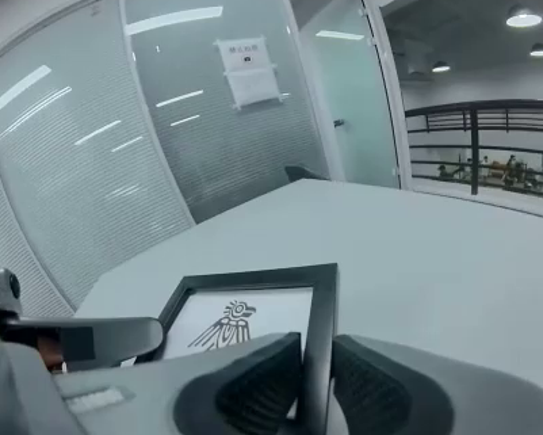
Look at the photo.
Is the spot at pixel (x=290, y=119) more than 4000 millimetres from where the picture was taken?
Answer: No
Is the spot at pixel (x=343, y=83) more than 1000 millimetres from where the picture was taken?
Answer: Yes
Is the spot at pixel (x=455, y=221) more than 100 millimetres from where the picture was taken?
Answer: Yes
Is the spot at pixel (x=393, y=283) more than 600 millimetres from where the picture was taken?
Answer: No
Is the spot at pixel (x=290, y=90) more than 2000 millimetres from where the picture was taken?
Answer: No
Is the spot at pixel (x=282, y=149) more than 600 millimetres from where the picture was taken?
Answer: Yes
